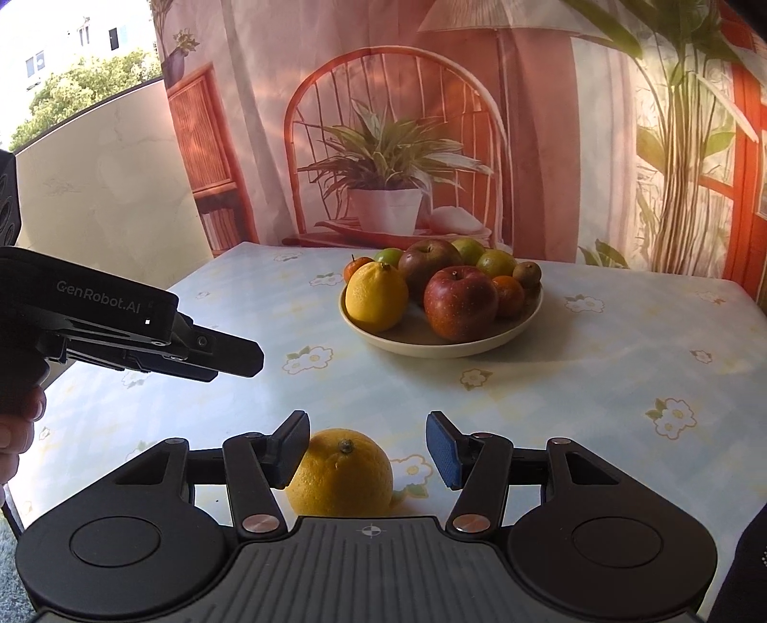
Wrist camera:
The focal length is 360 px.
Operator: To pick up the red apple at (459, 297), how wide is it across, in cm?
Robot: About 5.8 cm.
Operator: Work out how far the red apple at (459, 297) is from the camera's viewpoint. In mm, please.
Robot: About 260 mm.
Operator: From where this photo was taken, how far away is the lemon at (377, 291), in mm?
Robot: About 293 mm.
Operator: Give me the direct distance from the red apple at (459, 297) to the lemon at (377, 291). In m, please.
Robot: About 0.069 m.
